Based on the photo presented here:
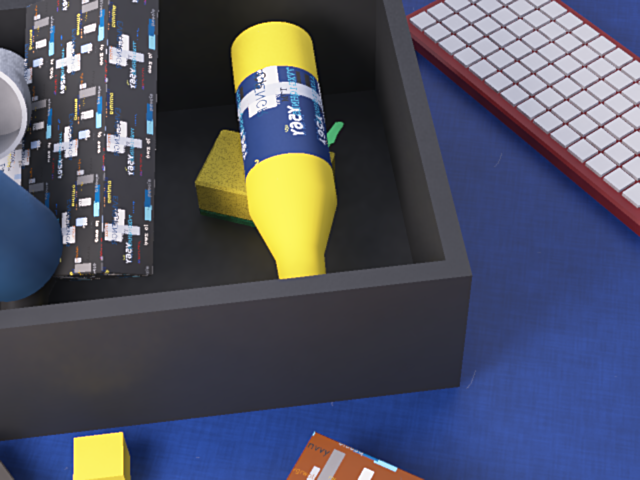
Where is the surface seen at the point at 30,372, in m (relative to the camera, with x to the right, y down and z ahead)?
(-0.174, 0.080, 0.714)

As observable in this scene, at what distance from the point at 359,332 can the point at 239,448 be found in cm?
11.4

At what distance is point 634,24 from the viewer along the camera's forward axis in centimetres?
101.0

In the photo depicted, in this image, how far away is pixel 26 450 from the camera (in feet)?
2.504

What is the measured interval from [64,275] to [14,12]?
22.7 centimetres

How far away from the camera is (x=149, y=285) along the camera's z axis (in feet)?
2.763

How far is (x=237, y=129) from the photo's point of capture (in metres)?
0.939

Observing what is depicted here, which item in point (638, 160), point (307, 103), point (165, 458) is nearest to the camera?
point (165, 458)

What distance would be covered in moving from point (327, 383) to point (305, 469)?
0.074 m

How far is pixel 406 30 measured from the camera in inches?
32.74

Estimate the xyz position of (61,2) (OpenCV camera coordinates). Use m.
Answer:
(-0.169, -0.155, 0.774)

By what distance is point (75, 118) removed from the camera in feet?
2.469

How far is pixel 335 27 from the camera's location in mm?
909

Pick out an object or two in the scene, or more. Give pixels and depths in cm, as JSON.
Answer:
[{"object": "bottle", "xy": [284, 145], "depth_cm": 79.2}]

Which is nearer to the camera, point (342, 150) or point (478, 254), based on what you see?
point (478, 254)

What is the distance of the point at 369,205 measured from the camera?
0.884 metres

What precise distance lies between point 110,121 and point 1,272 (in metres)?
0.114

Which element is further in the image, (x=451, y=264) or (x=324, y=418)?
(x=324, y=418)
